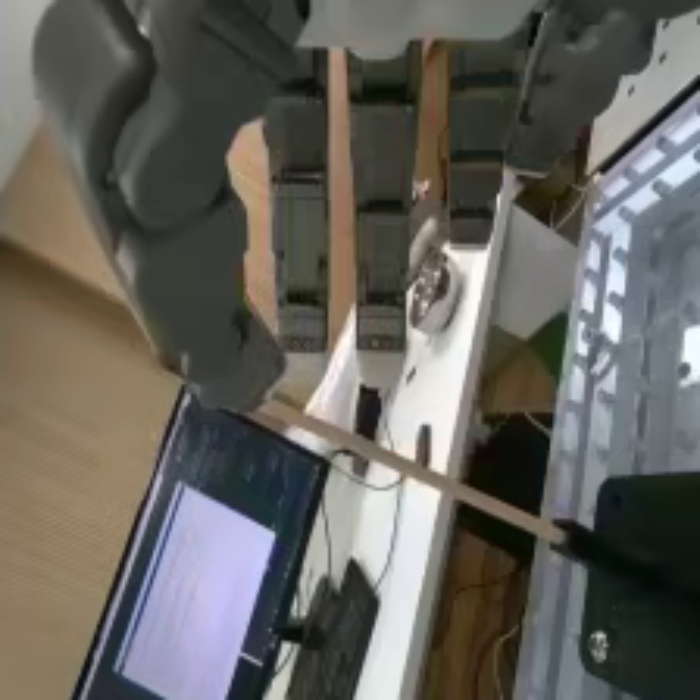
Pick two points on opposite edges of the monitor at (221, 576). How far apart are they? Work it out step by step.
Physical size: about 32.4 cm
Edge pixels: (130, 544), (292, 601)
Size in pixels = sqrt((292 - 130)^2 + (601 - 544)^2) = 172 px
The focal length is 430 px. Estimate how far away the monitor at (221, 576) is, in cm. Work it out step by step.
Depth = focal length * physical size / size in pixels = 430 * 32.4 / 172 = 81.0 cm
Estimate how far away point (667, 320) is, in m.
0.239
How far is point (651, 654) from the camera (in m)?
0.169
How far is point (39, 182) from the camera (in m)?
2.333
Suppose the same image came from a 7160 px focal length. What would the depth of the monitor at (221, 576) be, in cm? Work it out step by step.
Depth = focal length * physical size / size in pixels = 7160 * 32.4 / 172 = 1348.7 cm
